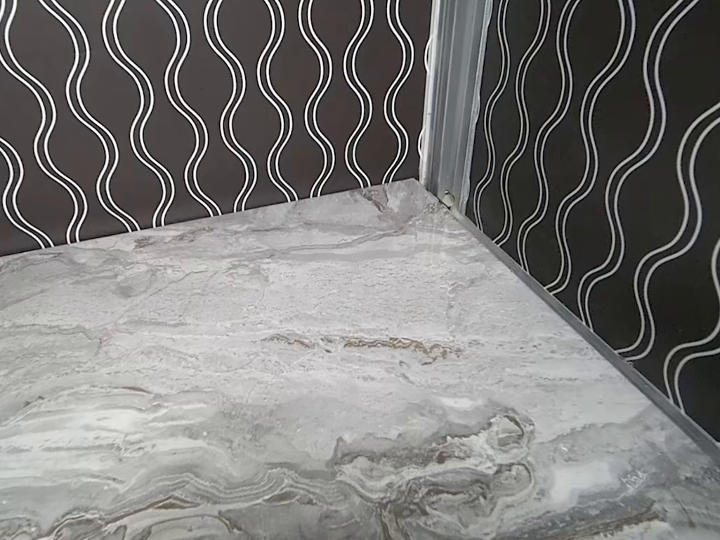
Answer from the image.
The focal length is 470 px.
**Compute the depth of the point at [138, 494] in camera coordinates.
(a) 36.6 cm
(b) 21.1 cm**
b

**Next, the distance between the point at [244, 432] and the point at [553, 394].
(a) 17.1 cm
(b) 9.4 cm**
a

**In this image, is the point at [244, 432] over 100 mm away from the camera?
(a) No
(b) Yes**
b

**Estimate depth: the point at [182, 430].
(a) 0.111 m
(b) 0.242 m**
b

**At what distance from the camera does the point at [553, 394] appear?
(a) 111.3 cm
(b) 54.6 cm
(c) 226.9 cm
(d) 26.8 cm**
d

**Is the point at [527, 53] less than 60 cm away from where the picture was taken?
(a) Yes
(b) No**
a

